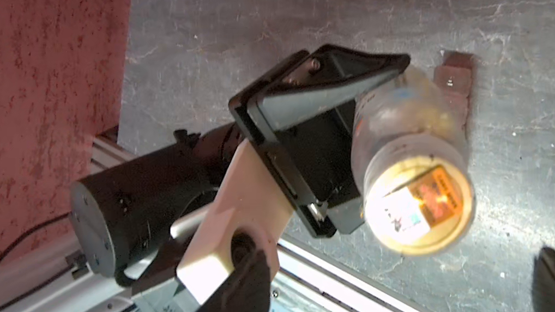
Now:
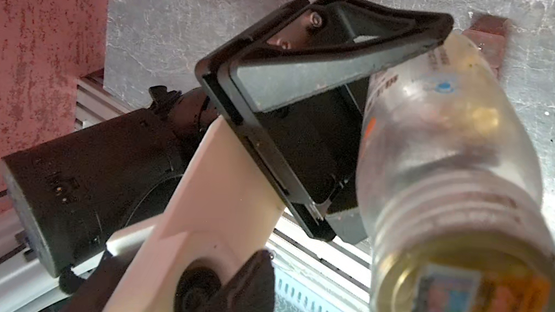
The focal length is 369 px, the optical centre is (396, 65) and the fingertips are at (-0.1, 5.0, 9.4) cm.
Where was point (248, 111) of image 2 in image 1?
[269, 131]
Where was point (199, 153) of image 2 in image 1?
[233, 164]
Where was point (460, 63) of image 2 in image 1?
[416, 84]
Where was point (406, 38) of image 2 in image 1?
[379, 71]
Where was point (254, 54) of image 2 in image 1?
[274, 89]
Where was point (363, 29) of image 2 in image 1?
[351, 69]
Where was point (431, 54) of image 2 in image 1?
[396, 79]
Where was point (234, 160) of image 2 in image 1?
[257, 170]
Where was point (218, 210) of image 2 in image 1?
[251, 200]
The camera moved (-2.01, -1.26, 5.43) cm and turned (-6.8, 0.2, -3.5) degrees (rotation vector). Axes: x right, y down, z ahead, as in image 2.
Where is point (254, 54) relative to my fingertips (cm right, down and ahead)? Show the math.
Same point in image 1: (274, 89)
Lens distortion: small, but non-square pixels can throw off triangulation
Depth: about 14.4 cm
Right of the camera = (x - centre x) * depth / focal length = (254 - 396) * 14.4 / 369 = -5.5 cm
Down from the camera = (y - centre y) * depth / focal length = (54 - 65) * 14.4 / 369 = -0.4 cm
From the fingertips = (right, down, depth) - fingertips = (-5.5, -0.4, 14.4) - (-0.1, 5.0, 9.4) = (-5.4, -5.4, 5.0) cm
Is that point where the fingertips would close? no
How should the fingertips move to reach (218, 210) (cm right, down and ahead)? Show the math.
Same point in image 1: (251, 200)
Lens distortion: small
Corrected for the turn = (251, 200) rotated by (6.8, -0.2, 3.5) degrees = (248, 144)
Parallax in y = 144 - 210 = -66 px
Pixels from centre = 144 - 65 = 79 px
Depth = (focal length * move down - pixels from centre * move ahead) / parallax = (369 * (-1.26) - 79 * 5.43) / (-66) = (-464.94 - 428.97) / (-66) = -893.91 / (-66) = 13.5 cm
Right of the camera: about -6.5 cm
Down from the camera: about 5.0 cm
From the fingertips = (right, down, depth) - fingertips = (-6.5, 5.0, 13.5) - (-0.1, 5.0, 9.4) = (-6.4, 0.0, 4.1) cm
Is that point where the fingertips would close? no
